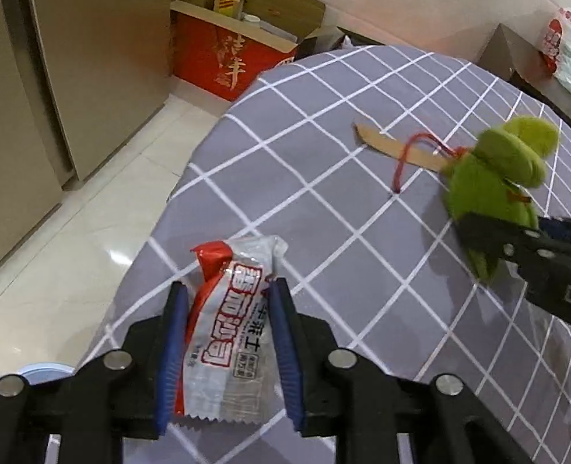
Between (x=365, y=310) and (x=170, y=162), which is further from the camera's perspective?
(x=170, y=162)

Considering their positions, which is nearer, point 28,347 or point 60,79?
point 60,79

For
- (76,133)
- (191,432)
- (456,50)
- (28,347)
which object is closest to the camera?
(191,432)

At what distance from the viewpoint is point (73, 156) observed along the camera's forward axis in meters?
0.774

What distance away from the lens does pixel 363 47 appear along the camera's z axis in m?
0.268

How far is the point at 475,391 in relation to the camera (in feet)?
0.467

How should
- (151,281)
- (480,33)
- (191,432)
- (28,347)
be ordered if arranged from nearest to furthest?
(191,432)
(151,281)
(28,347)
(480,33)

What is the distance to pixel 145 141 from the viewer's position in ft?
3.354

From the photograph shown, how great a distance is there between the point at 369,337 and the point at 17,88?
2.360ft

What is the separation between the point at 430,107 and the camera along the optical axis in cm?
24.5

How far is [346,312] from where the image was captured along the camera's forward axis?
5.78 inches

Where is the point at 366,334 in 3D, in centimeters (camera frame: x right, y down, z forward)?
(3.5, 4.3, 14.4)

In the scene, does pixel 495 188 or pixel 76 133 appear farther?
pixel 76 133

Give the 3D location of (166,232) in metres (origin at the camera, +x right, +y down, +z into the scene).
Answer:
(-0.049, 0.000, 0.144)

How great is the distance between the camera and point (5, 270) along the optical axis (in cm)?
70.8

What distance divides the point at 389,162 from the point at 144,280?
0.476 ft

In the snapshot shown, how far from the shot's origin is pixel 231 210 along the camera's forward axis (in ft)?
0.514

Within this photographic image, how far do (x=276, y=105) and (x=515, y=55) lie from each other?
73.6 cm

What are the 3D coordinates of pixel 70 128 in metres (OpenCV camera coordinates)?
(-0.501, -0.240, 0.708)

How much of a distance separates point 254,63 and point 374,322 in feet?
3.408

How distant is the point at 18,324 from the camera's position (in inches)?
26.07

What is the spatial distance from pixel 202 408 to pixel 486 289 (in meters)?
0.154

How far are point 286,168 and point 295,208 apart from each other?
0.024 meters
